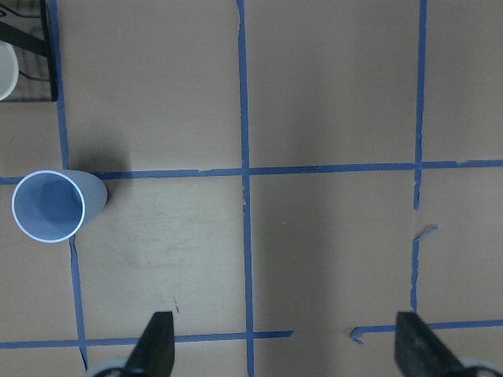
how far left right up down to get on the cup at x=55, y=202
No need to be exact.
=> Left: 27 centimeters; up: 1 centimeter
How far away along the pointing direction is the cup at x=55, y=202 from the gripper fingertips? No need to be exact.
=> ~31 centimeters
